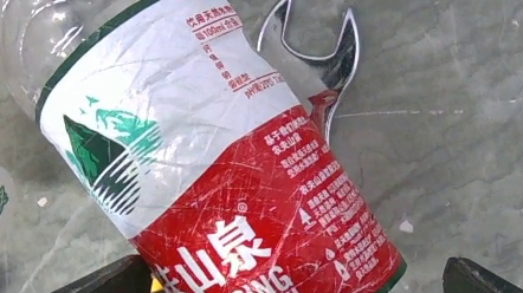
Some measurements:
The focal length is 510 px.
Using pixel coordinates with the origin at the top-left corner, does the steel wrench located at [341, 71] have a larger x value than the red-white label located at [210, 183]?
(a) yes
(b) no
(a)
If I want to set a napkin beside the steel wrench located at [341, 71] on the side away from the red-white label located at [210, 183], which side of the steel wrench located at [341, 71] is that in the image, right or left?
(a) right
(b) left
(a)
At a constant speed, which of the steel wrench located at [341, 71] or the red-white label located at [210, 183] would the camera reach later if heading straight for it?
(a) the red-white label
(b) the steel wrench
(b)
